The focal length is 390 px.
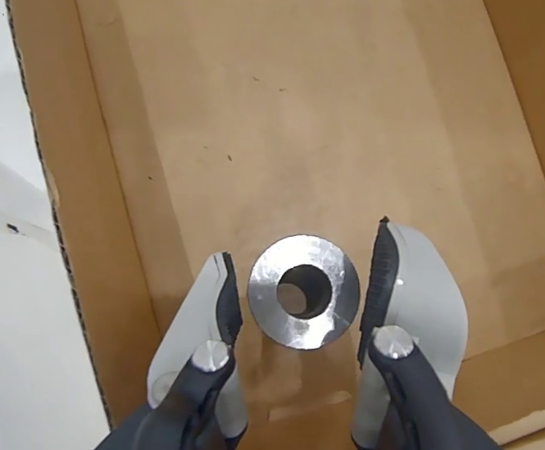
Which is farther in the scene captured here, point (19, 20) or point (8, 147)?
point (8, 147)

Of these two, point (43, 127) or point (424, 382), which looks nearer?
point (424, 382)

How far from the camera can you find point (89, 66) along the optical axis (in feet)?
0.629

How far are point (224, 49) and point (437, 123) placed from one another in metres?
0.109

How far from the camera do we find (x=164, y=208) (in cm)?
18.3

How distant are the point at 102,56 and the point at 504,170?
20.1 centimetres

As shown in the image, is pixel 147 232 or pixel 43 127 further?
pixel 147 232

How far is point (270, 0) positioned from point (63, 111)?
11.5cm

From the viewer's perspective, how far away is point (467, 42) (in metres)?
0.198

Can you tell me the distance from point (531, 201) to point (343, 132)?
102mm

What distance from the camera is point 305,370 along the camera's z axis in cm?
17.0

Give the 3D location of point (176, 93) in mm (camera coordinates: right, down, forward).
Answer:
(-45, -61, 193)

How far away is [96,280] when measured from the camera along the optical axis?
128 millimetres

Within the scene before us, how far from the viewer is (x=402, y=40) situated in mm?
197

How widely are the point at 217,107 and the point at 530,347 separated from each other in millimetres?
181

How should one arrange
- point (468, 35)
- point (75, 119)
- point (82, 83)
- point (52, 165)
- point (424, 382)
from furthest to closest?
1. point (468, 35)
2. point (82, 83)
3. point (75, 119)
4. point (52, 165)
5. point (424, 382)

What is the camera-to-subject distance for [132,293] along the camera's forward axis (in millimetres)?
156

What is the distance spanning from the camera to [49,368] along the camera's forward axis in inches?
6.88

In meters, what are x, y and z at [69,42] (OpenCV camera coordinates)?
(-0.085, -0.075, 0.175)

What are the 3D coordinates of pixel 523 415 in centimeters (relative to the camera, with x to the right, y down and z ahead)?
(7.8, 6.0, 10.9)

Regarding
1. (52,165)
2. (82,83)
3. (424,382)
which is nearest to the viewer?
(424,382)

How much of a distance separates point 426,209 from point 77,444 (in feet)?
0.622

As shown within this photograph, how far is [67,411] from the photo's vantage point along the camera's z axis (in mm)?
172
